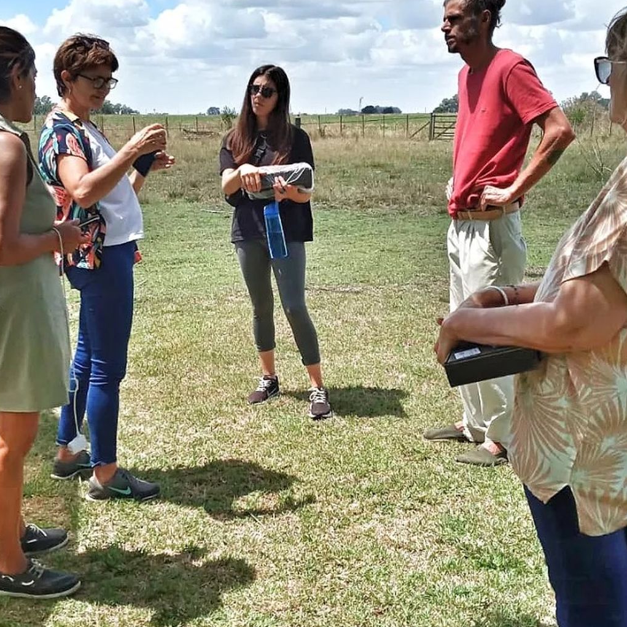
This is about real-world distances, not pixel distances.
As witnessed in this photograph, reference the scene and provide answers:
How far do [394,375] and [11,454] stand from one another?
3297 millimetres

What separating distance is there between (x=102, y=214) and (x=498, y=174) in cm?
180

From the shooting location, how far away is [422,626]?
303cm

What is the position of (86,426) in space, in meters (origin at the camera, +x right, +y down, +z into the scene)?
(-1.29, 0.64, 5.02)

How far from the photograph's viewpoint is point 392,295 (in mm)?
8550

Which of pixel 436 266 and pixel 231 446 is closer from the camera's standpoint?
pixel 231 446

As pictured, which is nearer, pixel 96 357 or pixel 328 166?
pixel 96 357

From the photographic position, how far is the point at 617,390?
5.87 ft

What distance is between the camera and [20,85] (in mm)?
2911

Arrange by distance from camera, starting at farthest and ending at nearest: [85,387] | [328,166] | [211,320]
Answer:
1. [328,166]
2. [211,320]
3. [85,387]

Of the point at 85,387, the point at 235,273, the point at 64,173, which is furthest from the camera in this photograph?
the point at 235,273

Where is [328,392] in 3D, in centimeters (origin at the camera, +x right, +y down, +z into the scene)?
(9, 49, 556)

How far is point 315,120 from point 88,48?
52399mm

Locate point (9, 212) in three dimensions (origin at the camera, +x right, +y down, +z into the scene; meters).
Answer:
(-0.95, -0.31, 2.74)

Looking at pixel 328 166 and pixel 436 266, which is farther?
pixel 328 166

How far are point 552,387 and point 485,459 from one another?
103 inches

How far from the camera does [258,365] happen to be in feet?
20.4

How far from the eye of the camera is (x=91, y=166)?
366 cm

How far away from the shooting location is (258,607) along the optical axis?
3159 mm

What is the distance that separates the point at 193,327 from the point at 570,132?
4052mm

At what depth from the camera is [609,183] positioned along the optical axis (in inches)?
71.1

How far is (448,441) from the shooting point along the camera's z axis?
4.72 m

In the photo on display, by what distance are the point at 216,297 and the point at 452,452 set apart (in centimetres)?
440
